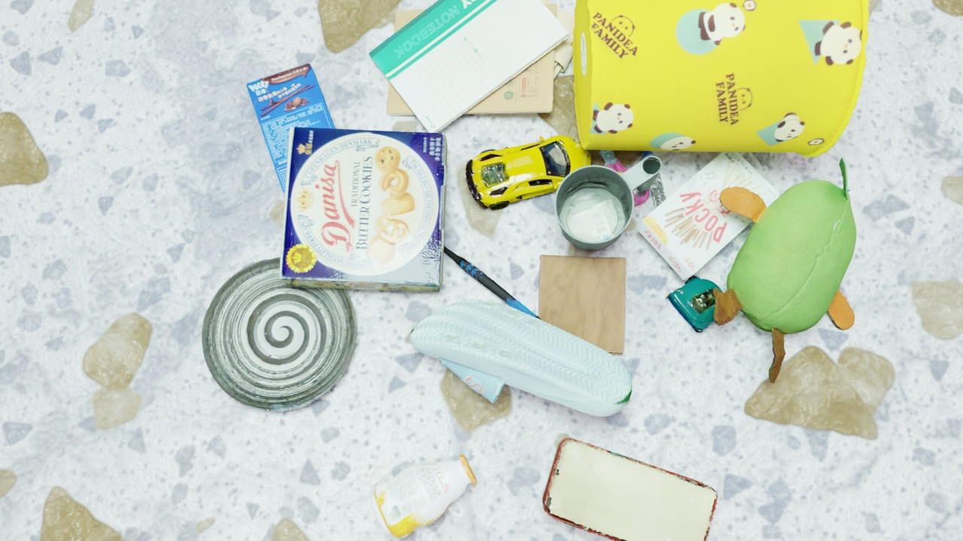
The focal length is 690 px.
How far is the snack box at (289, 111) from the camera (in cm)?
85.0
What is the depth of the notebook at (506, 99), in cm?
86.2
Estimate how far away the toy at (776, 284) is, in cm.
76.6
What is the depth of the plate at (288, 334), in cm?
79.7
